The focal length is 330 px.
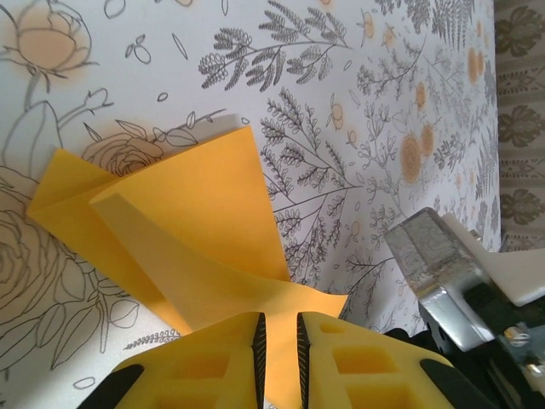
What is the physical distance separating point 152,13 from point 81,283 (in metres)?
0.09

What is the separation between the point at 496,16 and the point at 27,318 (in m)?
0.65

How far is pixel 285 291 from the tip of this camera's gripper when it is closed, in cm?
5.1

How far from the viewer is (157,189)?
0.10 m

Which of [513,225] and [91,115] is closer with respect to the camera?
[91,115]

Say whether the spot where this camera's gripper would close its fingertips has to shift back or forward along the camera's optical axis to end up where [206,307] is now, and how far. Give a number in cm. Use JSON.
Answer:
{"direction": "forward", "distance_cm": 2.5}

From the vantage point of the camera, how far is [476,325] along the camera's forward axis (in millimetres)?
106

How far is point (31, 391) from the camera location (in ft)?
0.28

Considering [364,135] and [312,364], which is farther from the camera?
[364,135]

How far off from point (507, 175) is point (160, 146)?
24.81 inches

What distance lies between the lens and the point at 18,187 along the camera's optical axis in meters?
0.08

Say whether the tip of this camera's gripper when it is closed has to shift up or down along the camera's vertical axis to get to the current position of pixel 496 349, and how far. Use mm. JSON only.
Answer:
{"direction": "down", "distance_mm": 24}

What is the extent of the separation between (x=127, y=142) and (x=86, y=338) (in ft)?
0.19

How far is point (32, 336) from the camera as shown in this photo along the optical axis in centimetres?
8.5

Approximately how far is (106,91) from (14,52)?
21 mm

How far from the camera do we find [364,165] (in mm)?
206

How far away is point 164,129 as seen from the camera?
109 mm

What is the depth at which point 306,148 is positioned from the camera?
0.16 metres

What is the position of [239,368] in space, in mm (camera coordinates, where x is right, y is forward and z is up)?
(-7, 63, -31)

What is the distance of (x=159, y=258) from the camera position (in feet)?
0.34

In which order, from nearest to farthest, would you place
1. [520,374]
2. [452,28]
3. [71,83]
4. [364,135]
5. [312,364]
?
1. [312,364]
2. [71,83]
3. [520,374]
4. [364,135]
5. [452,28]

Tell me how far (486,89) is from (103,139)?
498 millimetres

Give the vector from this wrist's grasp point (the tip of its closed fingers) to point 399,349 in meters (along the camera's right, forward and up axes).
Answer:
(0.024, -0.026, 0.004)

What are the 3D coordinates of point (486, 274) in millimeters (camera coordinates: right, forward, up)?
(65, 101, -22)

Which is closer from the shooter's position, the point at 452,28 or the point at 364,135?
the point at 364,135

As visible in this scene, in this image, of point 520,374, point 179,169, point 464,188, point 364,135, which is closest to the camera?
point 179,169

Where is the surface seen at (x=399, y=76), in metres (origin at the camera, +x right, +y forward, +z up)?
(0.091, 0.241, 0.094)
